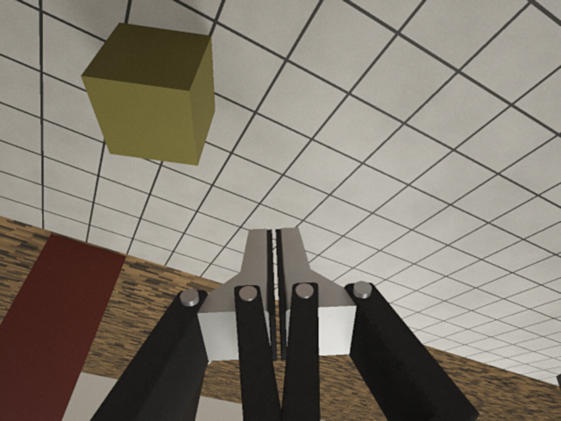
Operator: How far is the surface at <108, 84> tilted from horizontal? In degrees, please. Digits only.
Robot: 1
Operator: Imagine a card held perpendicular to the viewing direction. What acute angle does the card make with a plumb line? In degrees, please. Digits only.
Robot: 37
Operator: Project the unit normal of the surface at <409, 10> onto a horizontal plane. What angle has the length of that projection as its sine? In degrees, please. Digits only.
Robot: 0
